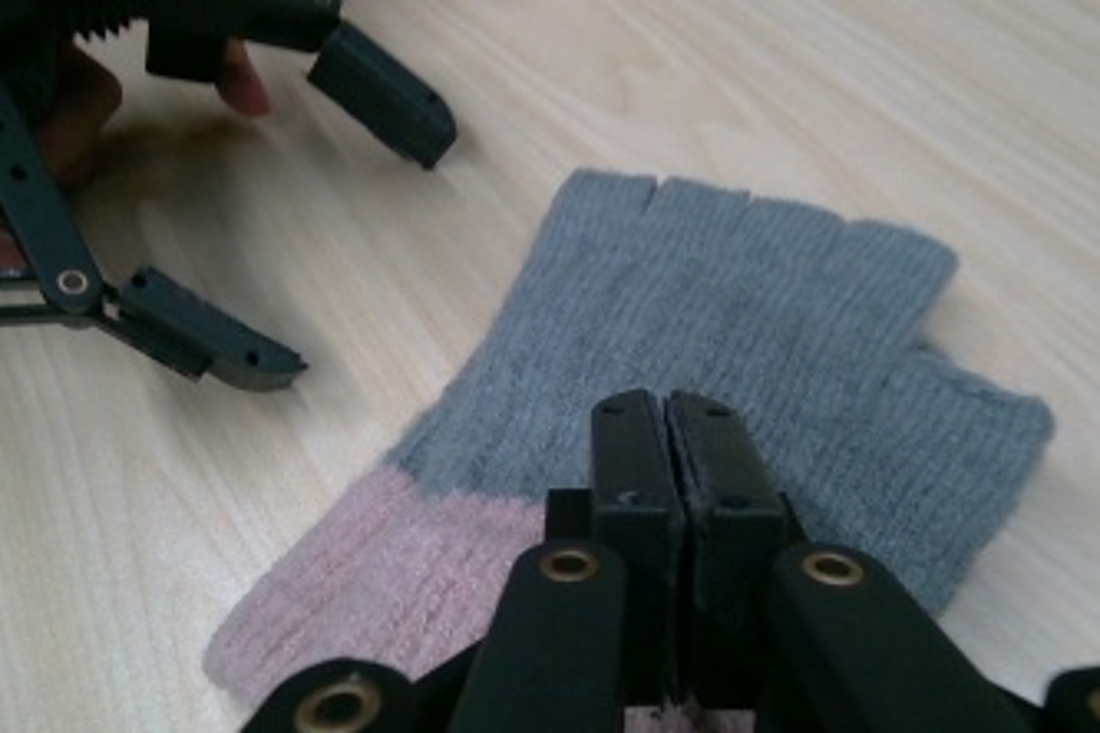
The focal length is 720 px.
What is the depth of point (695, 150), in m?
0.208
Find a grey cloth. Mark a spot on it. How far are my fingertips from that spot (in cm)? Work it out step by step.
Where the fingertips would meet: pixel (643, 437), depth ≈ 11.2 cm
Grey cloth: pixel (718, 292), depth ≈ 16.2 cm
Forward = object depth - fingertip depth = 16.2 - 11.2 = 5.0 cm
Right of the fingertips ≈ 2.1 cm
Down from the fingertips ≈ -3.0 cm
Straight-line distance = √(forward² + right² + down²) = √(5.0² + 2.1² + (-3.0)²) = 6.2 cm
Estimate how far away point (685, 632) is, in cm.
7.9
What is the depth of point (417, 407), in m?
0.177
